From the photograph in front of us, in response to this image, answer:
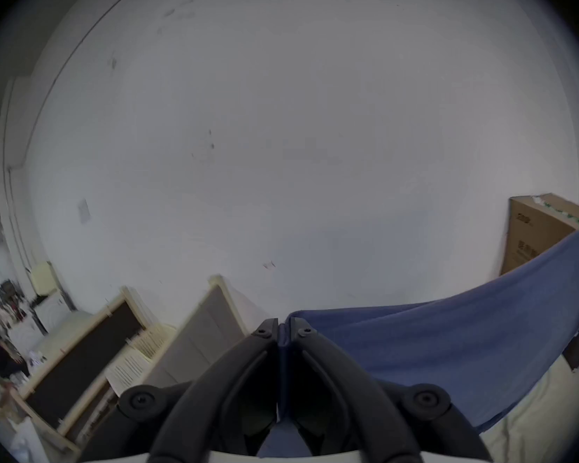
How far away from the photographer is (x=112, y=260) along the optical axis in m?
1.027

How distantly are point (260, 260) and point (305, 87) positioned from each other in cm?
71.7

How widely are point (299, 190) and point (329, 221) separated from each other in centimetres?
16.6

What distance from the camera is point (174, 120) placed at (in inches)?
27.19

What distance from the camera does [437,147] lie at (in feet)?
1.956

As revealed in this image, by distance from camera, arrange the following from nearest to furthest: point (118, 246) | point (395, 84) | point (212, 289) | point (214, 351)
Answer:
1. point (395, 84)
2. point (214, 351)
3. point (212, 289)
4. point (118, 246)

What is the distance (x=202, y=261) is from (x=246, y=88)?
787 millimetres

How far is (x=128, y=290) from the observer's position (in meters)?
1.049

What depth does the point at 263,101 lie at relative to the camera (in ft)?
2.092

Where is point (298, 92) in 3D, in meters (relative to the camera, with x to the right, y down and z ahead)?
(0.037, -0.503, 0.612)

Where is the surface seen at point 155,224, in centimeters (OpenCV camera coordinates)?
(-68.7, -4.1, 87.2)

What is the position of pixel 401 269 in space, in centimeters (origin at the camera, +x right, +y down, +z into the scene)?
(48.9, 16.2, 77.6)

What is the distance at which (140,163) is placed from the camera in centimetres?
77.4

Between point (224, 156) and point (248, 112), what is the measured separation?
195 mm

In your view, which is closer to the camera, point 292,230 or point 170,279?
point 292,230

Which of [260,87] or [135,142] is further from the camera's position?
[135,142]

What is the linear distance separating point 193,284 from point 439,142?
4.314ft

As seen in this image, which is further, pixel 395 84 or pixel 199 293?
pixel 199 293

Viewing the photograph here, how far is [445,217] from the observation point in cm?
67.6

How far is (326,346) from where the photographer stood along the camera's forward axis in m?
0.077

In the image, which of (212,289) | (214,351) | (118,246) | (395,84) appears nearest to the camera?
(395,84)

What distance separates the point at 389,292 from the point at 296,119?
824mm

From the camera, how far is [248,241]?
0.830 metres
